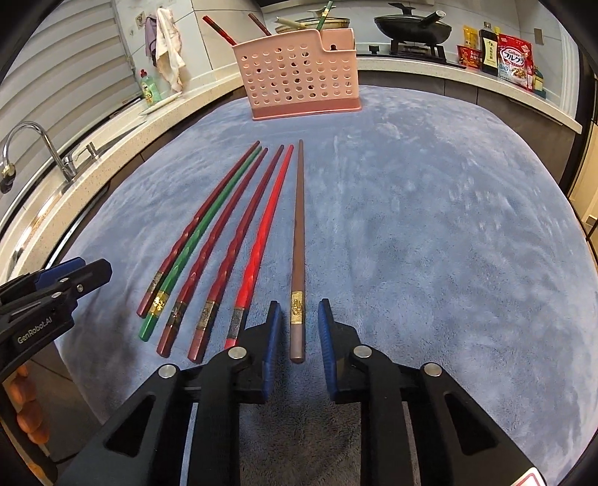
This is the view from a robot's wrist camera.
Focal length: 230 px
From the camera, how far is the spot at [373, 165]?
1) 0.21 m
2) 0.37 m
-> 1
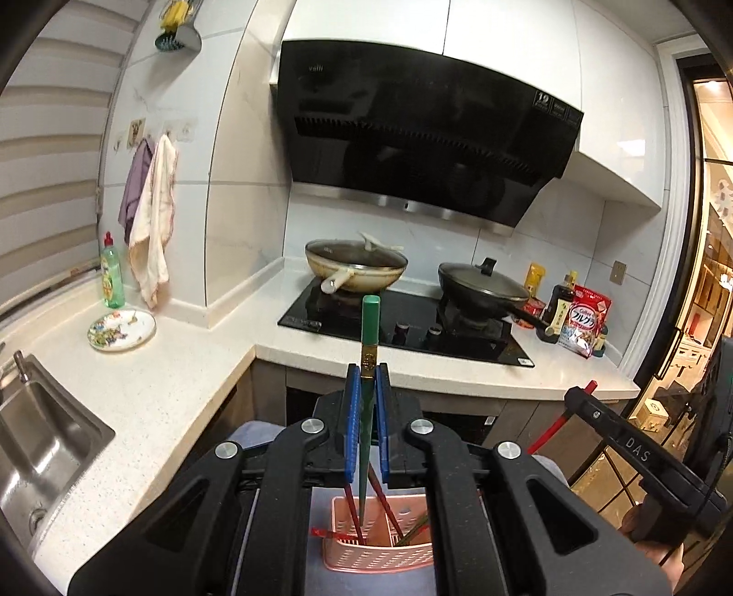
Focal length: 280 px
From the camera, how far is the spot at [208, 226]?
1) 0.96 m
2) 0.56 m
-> 2
